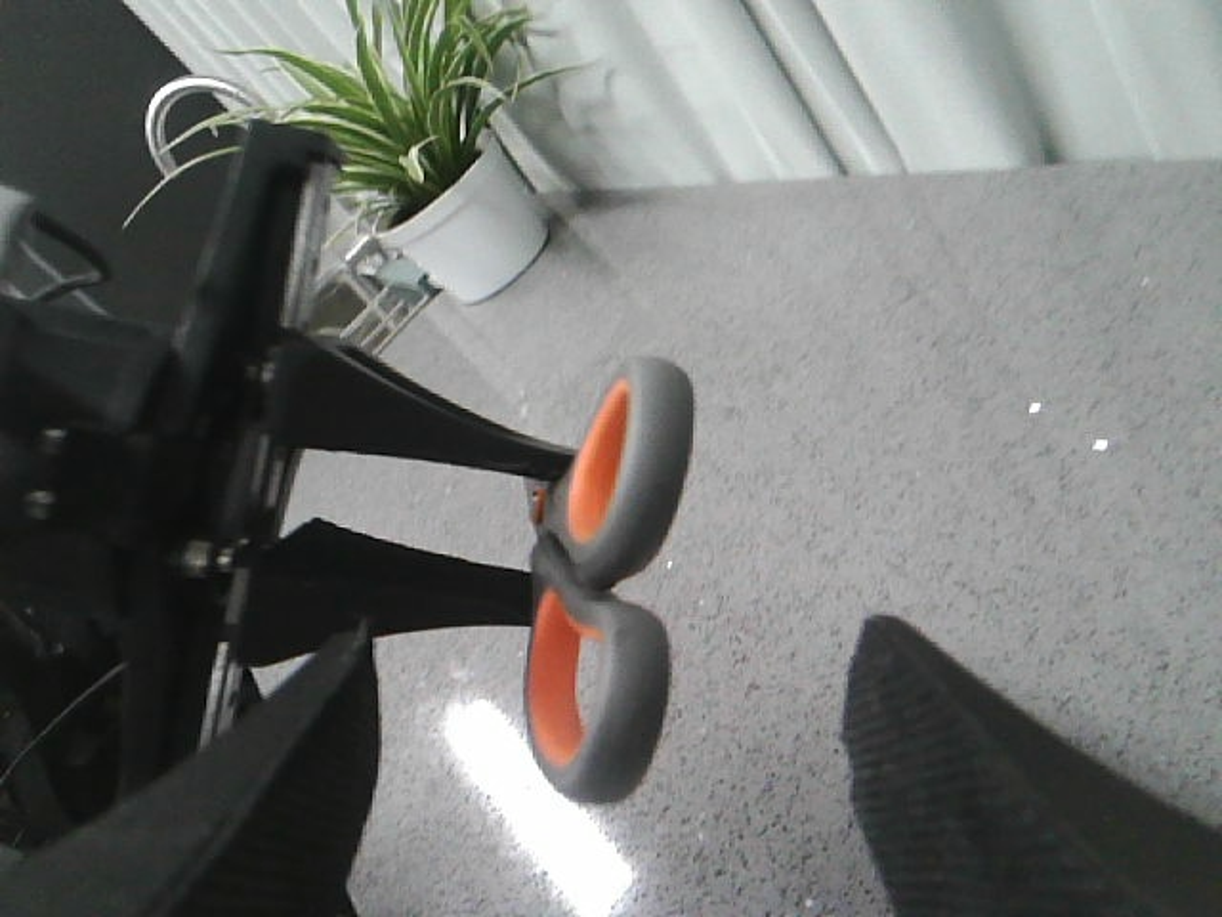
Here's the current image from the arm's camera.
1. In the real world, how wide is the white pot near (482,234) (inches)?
6.0
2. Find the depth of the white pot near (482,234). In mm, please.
1045
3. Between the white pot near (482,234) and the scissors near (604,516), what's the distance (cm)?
93.2
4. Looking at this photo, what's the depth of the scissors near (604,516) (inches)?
6.2
